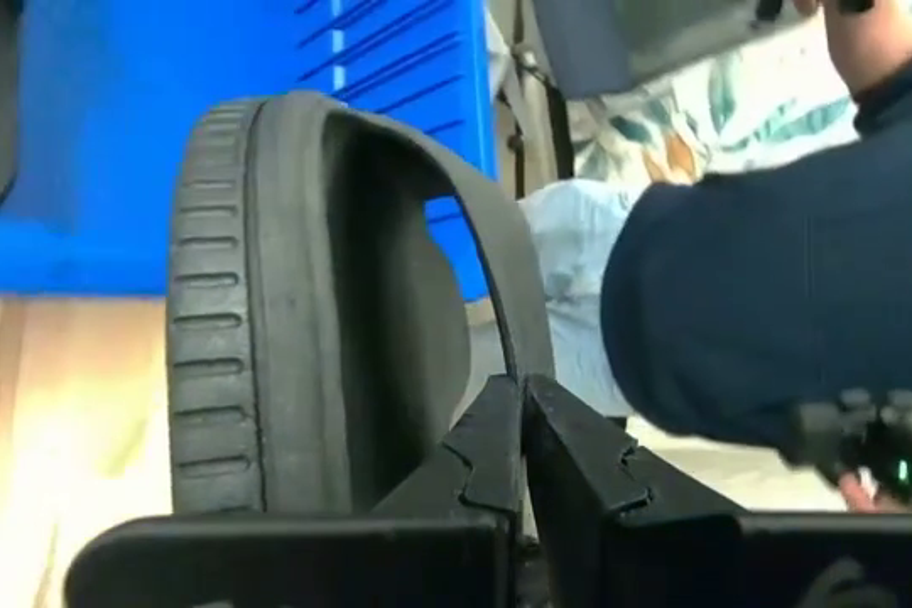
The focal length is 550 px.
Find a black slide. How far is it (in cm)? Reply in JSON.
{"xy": [291, 438], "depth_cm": 9.3}
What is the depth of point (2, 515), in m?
0.318
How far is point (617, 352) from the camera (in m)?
0.800
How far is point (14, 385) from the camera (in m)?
0.326
